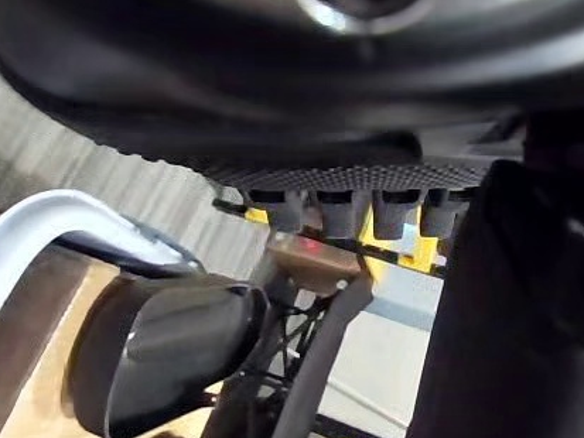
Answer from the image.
From the look of it, the surface at 448,433 is 57 millimeters from the camera.
The image puts the surface at 364,77 at a depth of 49 millimeters.
Of the surface at 358,147 and the surface at 106,312, the one sitting further away is the surface at 106,312.
